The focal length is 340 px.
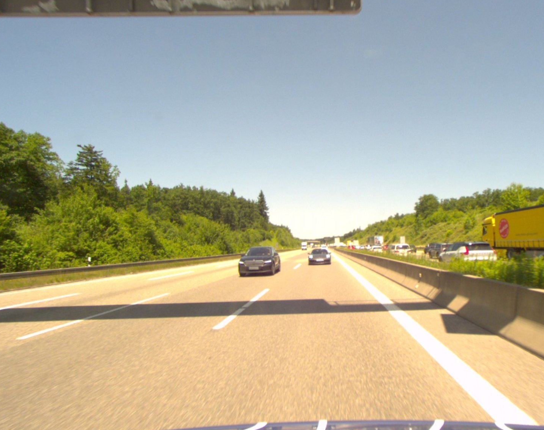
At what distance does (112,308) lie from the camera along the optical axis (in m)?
10.8

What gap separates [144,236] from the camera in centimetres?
3759

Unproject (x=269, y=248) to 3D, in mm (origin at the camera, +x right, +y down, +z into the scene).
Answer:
(-4, 2025, 20152)

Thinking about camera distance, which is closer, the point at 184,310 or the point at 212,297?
the point at 184,310

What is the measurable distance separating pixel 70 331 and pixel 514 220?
27.7 meters

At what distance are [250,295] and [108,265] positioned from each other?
58.4ft

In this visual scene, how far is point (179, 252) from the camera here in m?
42.2

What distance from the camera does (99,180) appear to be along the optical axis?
85563mm

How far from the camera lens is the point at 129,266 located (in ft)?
86.1

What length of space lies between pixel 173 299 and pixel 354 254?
2394cm

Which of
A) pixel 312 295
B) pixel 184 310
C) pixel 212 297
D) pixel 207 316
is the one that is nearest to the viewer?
pixel 207 316

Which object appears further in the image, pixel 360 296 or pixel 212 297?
pixel 212 297

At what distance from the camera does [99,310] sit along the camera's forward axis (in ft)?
34.6

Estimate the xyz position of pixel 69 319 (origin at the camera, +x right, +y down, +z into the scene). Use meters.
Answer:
(-5.06, 2.73, 9.48)

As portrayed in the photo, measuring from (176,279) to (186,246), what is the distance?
2622 centimetres

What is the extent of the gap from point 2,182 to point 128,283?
4129cm

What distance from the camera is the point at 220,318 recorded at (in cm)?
837

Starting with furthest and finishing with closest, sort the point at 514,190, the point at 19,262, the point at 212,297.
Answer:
1. the point at 514,190
2. the point at 19,262
3. the point at 212,297

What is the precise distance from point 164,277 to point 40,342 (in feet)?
48.2

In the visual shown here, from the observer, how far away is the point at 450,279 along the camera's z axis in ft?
23.9

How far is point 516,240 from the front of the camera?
2328 cm

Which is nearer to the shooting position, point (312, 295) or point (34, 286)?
point (312, 295)

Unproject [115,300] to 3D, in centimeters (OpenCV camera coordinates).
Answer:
(-523, 301, 1256)
